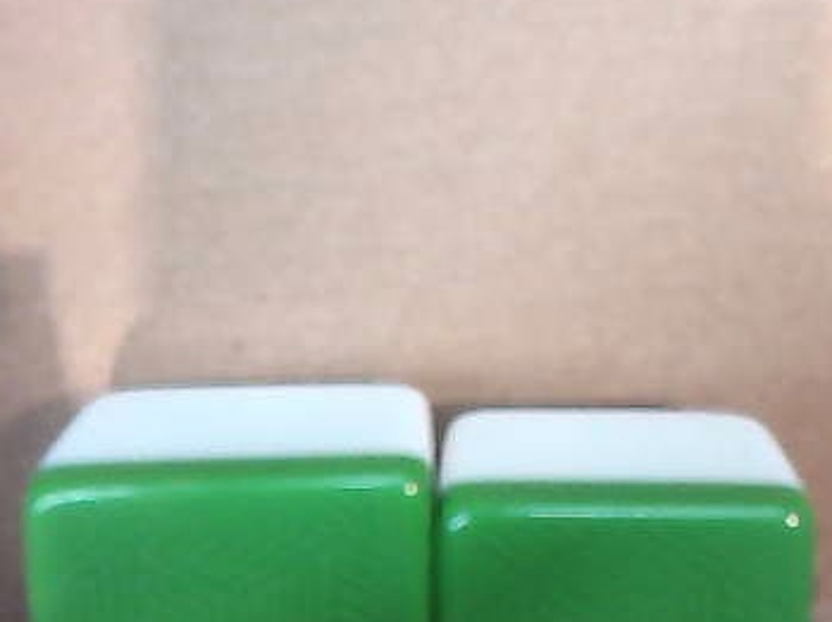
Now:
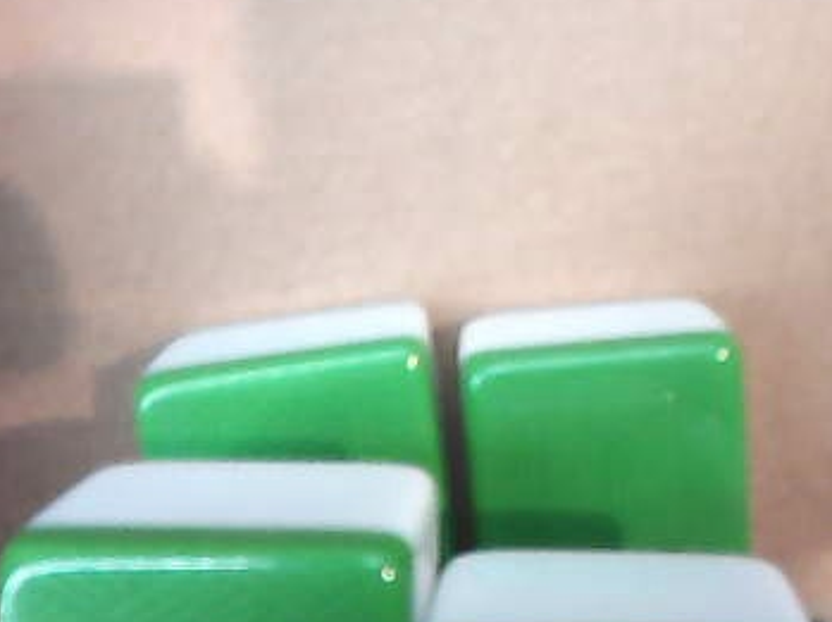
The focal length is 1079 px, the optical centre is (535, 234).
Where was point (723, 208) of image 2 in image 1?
[772, 293]
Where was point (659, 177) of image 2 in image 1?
[702, 248]
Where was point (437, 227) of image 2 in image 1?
[431, 281]
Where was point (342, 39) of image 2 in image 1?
[343, 37]
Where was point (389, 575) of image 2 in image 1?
moved
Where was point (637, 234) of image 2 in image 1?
[669, 314]
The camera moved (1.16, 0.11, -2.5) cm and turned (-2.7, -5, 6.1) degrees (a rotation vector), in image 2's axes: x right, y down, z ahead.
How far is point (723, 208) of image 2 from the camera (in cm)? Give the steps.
Match in image 1: (772, 293)
Lens distortion: small
Without the rotation = (772, 293) rotated by (2.7, 5, -6.1) degrees = (875, 212)
Parallax in x = 875 - 723 = 152 px
Pixels from centre = 875 - 535 = 340 px
Depth = (focal length × move right - pixels from centre × move ahead) / parallax = (1079 × 1.16 - 340 × (-2.5)) / 152 = (1251.64 - (-850)) / 152 = 2101.64 / 152 = 13.8 cm
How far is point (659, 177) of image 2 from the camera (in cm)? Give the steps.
Match in image 1: (702, 248)
Lens distortion: small
Without the rotation = (702, 248) rotated by (2.7, 5, -6.1) degrees = (798, 174)
Parallax in x = 798 - 659 = 139 px
Pixels from centre = 798 - 535 = 263 px
Depth = (focal length × move right - pixels from centre × move ahead) / parallax = (1079 × 1.16 - 263 × (-2.5)) / 139 = (1251.64 - (-657.5)) / 139 = 1909.14 / 139 = 13.7 cm
